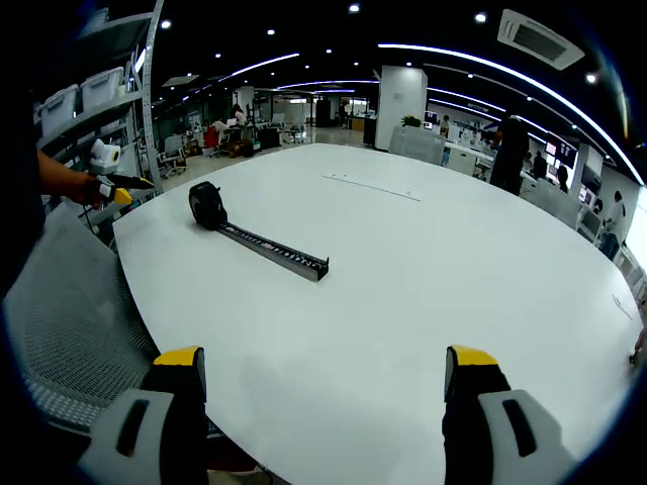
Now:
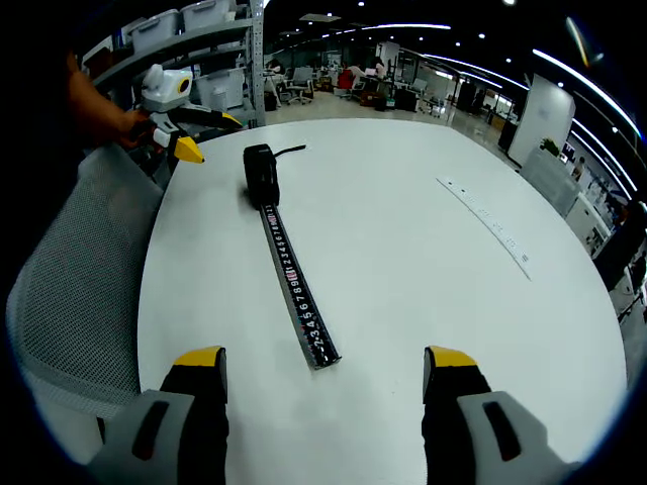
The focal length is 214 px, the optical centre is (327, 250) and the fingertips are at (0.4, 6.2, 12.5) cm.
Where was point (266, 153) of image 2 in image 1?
[207, 187]
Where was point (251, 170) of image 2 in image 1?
[197, 204]
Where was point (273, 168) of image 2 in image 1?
[217, 197]
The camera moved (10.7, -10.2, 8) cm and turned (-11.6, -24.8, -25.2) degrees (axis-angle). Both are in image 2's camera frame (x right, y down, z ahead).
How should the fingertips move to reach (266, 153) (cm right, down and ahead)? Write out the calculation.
Same point in image 1: (207, 187)
Lens distortion: too large to triangulate
Depth by eye ~ 27.4 cm
Right of the camera ~ -8.6 cm
Down from the camera ~ -13.9 cm
Offset = (right, down, depth) - fingertips = (-8.6, -13.9, 27.4) - (0.4, 6.2, 12.5) = (-9.0, -20.1, 14.9) cm
Between the fingers? no
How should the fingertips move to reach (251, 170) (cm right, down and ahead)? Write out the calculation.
Same point in image 1: (197, 204)
Lens distortion: too large to triangulate
Depth by eye ~ 27.5 cm
Right of the camera ~ -10.8 cm
Down from the camera ~ -11.3 cm
Offset = (right, down, depth) - fingertips = (-10.8, -11.3, 27.5) - (0.4, 6.2, 12.5) = (-11.2, -17.5, 15.0) cm
Between the fingers? no
